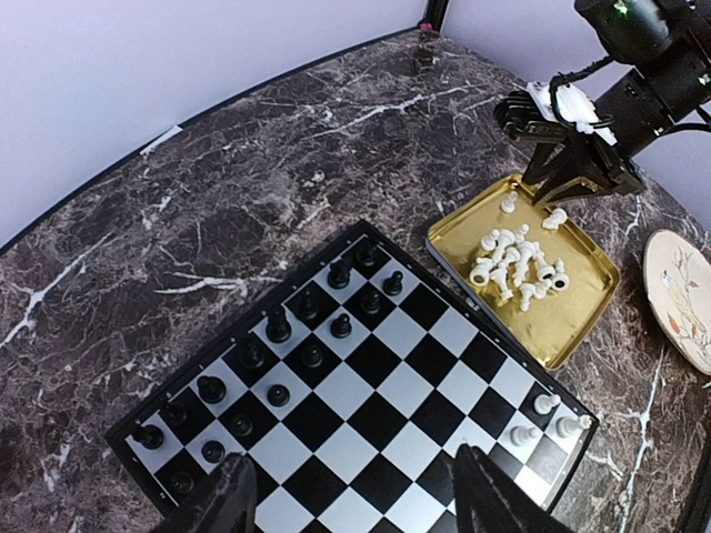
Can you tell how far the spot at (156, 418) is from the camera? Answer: around 232 millimetres
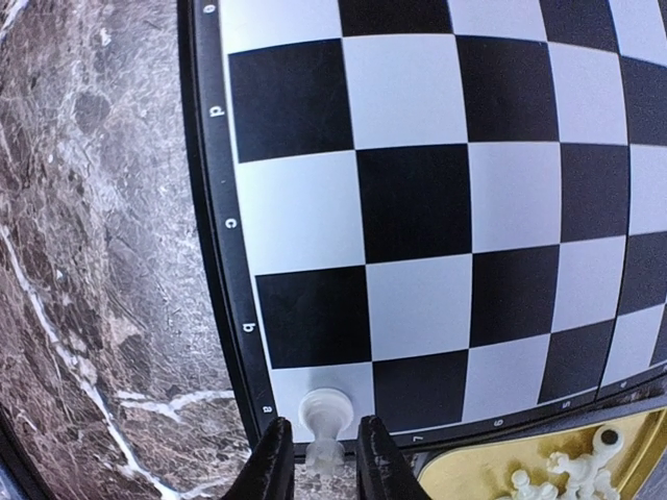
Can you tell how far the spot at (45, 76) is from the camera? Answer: around 101 millimetres
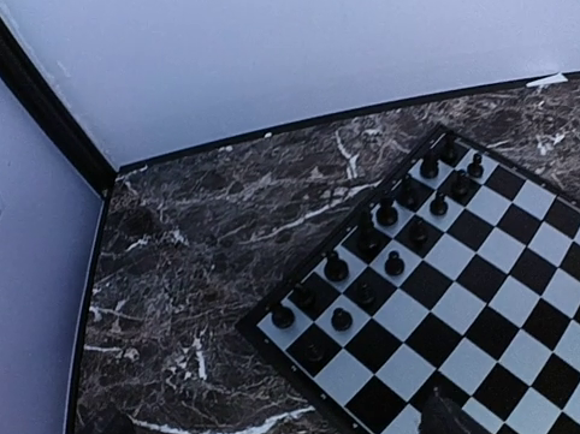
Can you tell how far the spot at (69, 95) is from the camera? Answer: around 430 millimetres
